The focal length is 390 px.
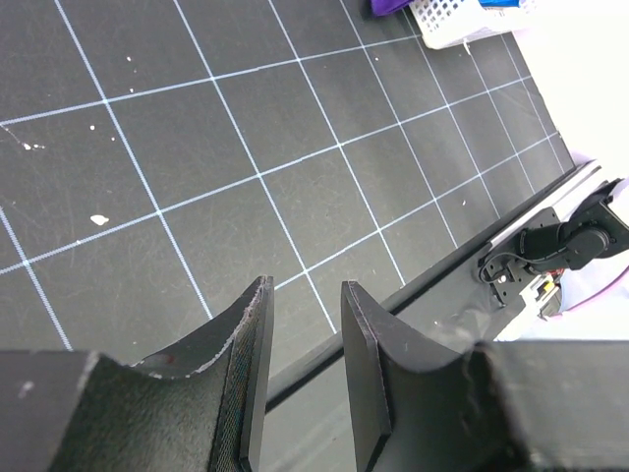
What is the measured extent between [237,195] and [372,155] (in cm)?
18.0

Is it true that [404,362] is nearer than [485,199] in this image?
Yes

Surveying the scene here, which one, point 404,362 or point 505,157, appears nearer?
point 404,362

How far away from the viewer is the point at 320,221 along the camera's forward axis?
1.358ft

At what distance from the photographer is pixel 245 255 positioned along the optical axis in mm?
368

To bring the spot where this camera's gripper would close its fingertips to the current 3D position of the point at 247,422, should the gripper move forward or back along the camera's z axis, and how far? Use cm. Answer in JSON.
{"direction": "back", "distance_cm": 6.2}

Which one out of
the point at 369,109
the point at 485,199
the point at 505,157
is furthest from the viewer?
the point at 505,157

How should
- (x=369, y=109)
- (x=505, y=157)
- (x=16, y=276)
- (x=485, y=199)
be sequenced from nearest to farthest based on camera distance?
(x=16, y=276) → (x=369, y=109) → (x=485, y=199) → (x=505, y=157)

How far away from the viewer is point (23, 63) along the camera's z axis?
311 millimetres

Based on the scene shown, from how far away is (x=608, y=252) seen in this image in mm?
443

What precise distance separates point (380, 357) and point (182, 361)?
0.121ft

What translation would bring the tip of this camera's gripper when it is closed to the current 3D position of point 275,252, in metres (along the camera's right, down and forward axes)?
(-0.036, -0.004, 0.234)

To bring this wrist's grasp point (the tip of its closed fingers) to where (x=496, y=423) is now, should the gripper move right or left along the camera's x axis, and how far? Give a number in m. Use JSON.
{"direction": "right", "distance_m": 0.020}

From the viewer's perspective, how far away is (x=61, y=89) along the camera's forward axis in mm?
320

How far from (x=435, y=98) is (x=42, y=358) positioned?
57.8 cm

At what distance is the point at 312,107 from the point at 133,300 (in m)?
0.27

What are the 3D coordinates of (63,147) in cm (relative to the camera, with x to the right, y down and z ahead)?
(-20.7, -7.4, 31.3)

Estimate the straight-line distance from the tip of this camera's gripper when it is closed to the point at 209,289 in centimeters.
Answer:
21.9

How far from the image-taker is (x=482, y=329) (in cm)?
48.8

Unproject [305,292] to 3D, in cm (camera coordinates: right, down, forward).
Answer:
(-1.0, 5.5, 38.9)

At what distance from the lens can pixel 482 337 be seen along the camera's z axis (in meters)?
0.48

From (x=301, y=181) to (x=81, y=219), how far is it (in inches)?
8.17

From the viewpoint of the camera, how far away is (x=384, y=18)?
0.52 meters

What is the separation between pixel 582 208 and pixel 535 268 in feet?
0.37

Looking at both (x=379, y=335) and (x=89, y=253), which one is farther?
(x=89, y=253)

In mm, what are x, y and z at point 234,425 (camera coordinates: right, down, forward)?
(-16, 36, 74)

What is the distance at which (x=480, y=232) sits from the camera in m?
0.53
